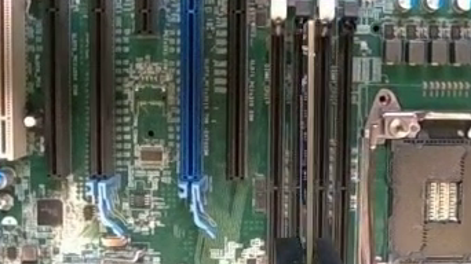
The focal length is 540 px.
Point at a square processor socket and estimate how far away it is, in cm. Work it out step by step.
Location: (445, 183)
Opposite edges: (442, 263), (445, 142)
Size in the image = sqrt((445 - 442)^2 + (263 - 142)^2) = 121 px
Actual size: about 5.6 cm
Depth = focal length * actual size / size in the image = 540 * 5.6 / 121 = 25.0 cm
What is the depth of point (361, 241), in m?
0.249
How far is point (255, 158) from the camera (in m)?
0.249
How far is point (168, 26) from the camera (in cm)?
24.6
